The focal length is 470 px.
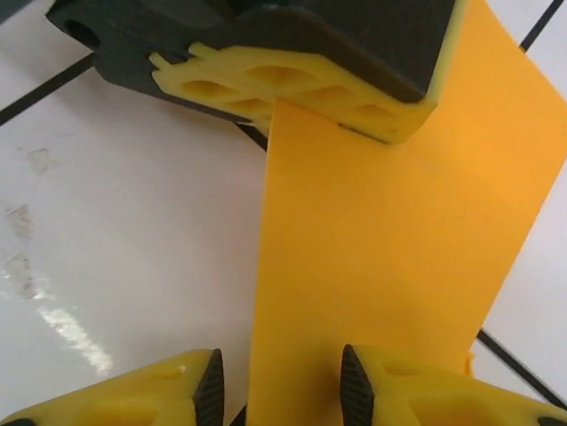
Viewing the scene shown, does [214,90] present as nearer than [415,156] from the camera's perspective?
Yes

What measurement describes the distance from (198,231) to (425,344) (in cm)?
6.9

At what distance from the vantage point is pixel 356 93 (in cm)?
7.6

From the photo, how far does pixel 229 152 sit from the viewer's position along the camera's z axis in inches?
5.46

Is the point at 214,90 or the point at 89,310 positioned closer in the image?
the point at 214,90

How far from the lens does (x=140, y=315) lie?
0.379 ft

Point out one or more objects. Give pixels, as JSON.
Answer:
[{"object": "paper", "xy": [393, 231]}]

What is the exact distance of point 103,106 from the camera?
5.21 inches

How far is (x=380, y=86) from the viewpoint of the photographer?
0.236 ft

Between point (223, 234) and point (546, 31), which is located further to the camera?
point (546, 31)

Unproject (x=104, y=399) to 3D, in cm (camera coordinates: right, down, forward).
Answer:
(-2.7, 2.8, 7.0)

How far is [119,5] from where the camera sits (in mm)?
60

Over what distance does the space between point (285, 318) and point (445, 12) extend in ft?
0.234

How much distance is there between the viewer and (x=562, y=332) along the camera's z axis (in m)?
0.149

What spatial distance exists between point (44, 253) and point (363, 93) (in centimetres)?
8.7

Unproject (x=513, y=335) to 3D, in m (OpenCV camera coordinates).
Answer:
(0.070, 0.037, 0.144)

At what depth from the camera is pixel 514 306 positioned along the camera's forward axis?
148 millimetres

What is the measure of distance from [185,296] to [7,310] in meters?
0.041
